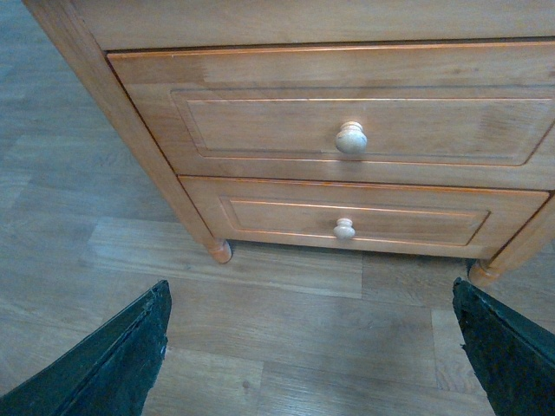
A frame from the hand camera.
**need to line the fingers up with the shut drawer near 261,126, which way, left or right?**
left

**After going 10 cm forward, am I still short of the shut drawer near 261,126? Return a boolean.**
true

